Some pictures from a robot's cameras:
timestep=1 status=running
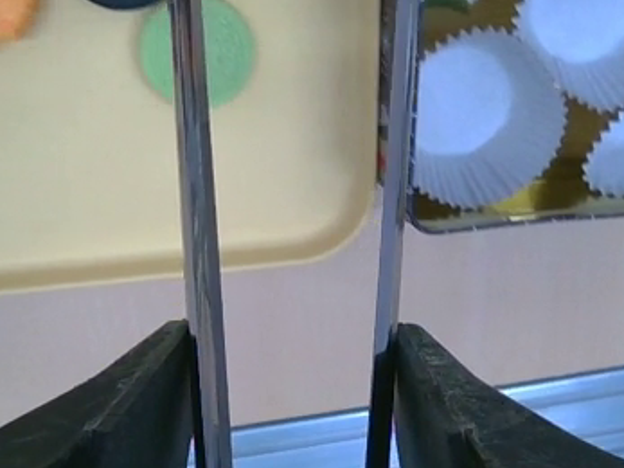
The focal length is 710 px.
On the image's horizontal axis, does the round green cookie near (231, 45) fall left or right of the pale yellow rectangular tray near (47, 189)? right
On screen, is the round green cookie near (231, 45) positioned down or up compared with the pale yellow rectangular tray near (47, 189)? up
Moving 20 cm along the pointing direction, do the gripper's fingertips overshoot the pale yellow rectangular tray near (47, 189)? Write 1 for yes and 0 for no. 1
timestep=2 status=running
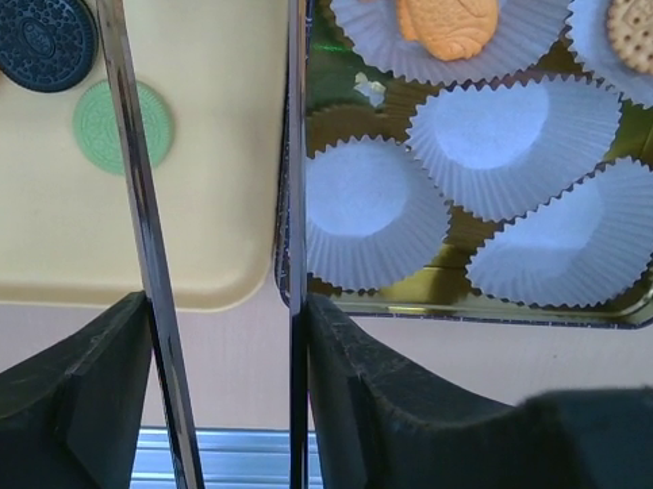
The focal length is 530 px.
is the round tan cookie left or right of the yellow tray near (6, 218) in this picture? right
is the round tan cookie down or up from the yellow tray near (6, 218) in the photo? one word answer up
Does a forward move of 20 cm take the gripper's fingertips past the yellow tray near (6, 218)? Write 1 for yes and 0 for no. 1
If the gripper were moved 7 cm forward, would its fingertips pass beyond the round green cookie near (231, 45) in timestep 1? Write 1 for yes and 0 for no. 0
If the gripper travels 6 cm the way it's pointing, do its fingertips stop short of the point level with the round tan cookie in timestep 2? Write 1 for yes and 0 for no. 1
